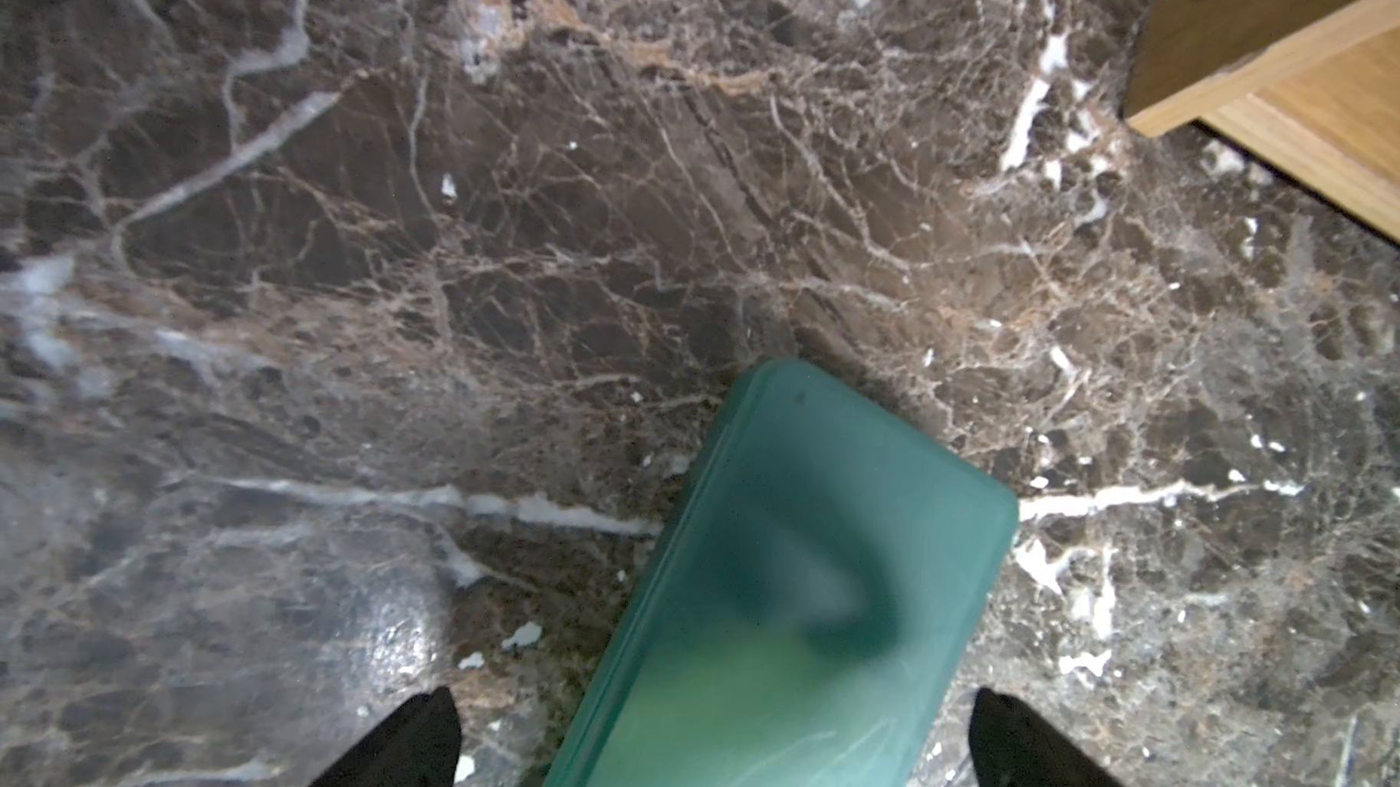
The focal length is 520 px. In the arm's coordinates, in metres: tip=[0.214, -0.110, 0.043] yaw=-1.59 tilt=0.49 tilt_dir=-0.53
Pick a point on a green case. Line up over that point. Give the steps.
Green case: pixel (754, 719)
Spot straight below the gripper: (717, 700)
Error right in the image ≈ 0.008 m
Error up in the image ≈ -0.005 m
Image right, in the arm's axes = (cos(yaw), sin(yaw)) = (cos(-1.59), sin(-1.59)) = (-0.019, -1.000)
Image up, in the arm's axes = (-sin(yaw), cos(yaw)) = (1.000, -0.019)
Move = error right · image right + error up · image up = 0.008 · (-0.019, -1.000) + (-0.005) · (1.000, -0.019) = (-0.005, -0.008) m
Goal = tip + move = (0.214, -0.110) + (-0.005, -0.008) = (0.209, -0.118) m
Distance to move = √((-0.005)² + (-0.008)²) = 0.009 m
Lined up before the move (within 0.02 m)? 0.009 < 0.02, so yes
